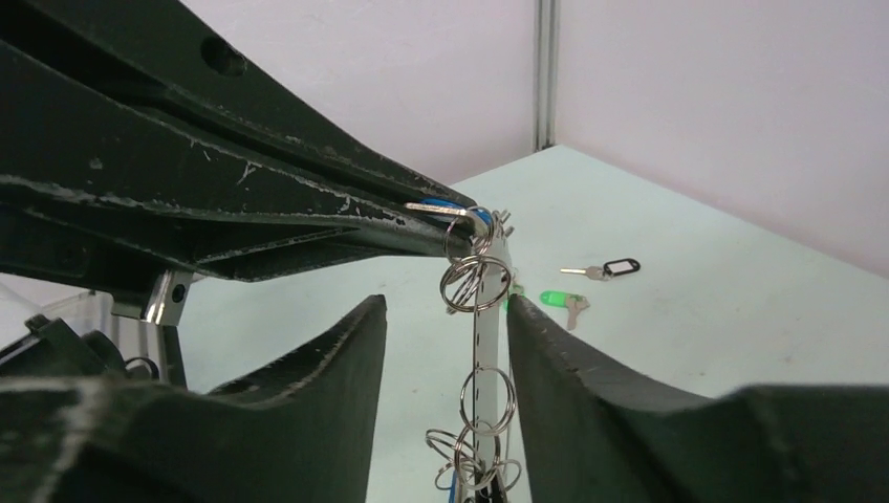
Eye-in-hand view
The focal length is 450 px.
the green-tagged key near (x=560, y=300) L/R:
Right.
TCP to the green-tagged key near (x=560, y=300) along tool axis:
21 cm.
